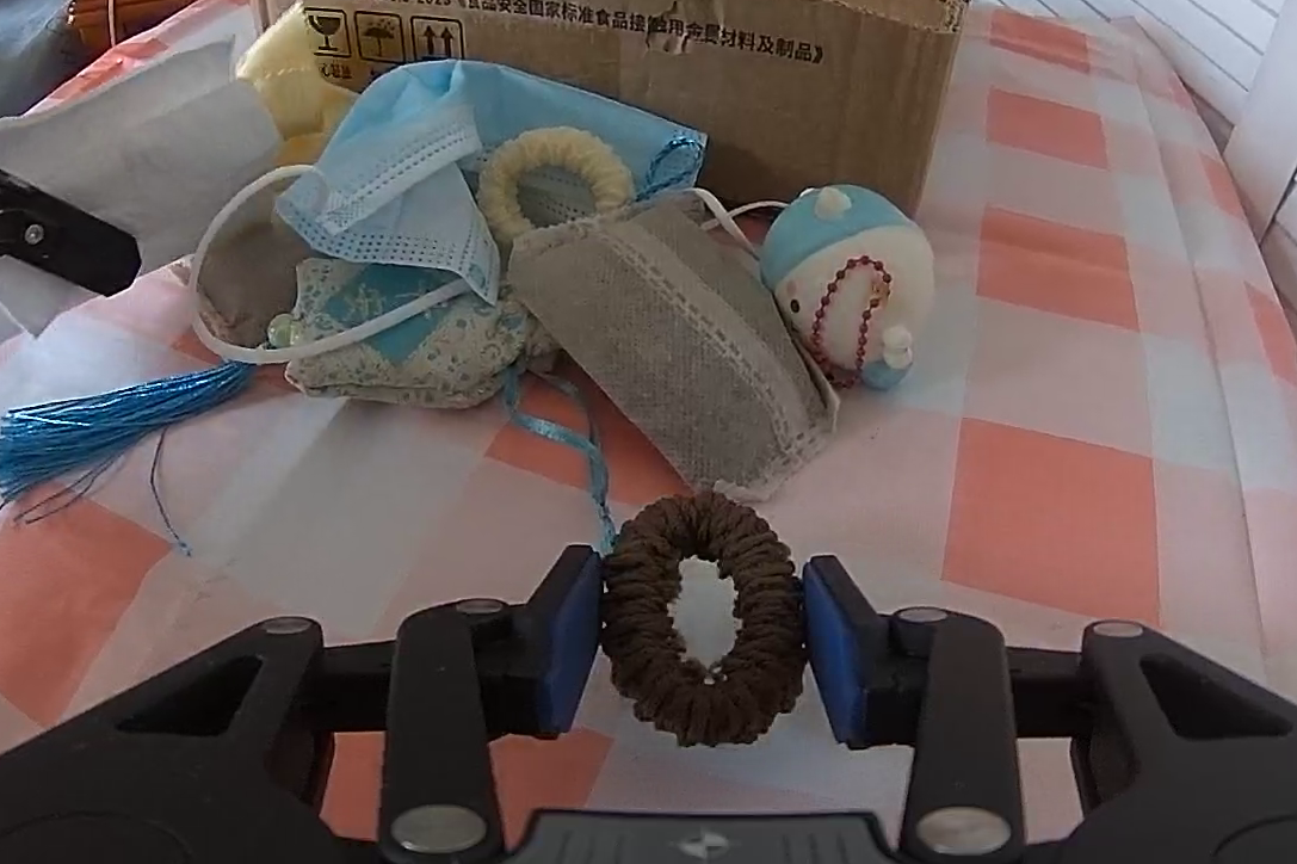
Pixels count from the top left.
Question: Q: distance between the box seen at column 783, row 7 and the brown scrunchie seen at column 730, row 703? Give it in cm. Round it. Write numbers in words.
Answer: nineteen centimetres

Question: I'm wondering whether the round plush toy seen at column 842, row 261 is less wide than 8.5 centimetres. Answer yes or no.
Answer: yes

Question: Out of the yellow scrunchie seen at column 564, row 148 and the brown scrunchie seen at column 730, row 703, which one is the farther away?
Answer: the yellow scrunchie

Question: Where along the depth axis is the round plush toy seen at column 842, row 261, counting from the camera? Give it in cm. Round it. Write numbers in words.
Answer: twenty-two centimetres

Question: distance the round plush toy seen at column 842, row 261 and the yellow scrunchie seen at column 564, row 148
Give it in cm. Round it. Write numbers in words.
Answer: nine centimetres

